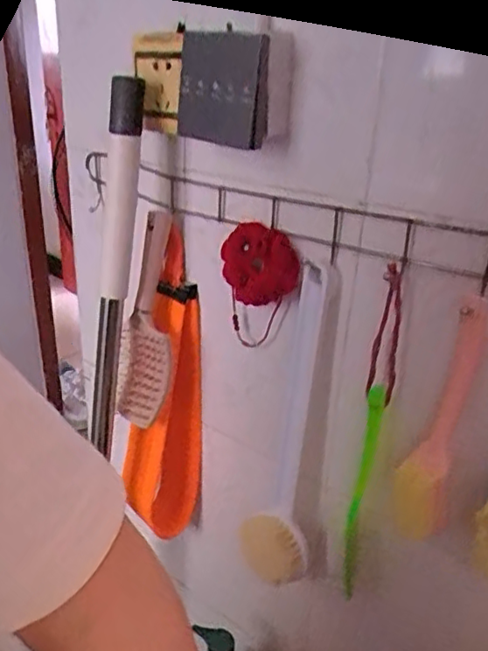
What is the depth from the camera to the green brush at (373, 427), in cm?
55.5
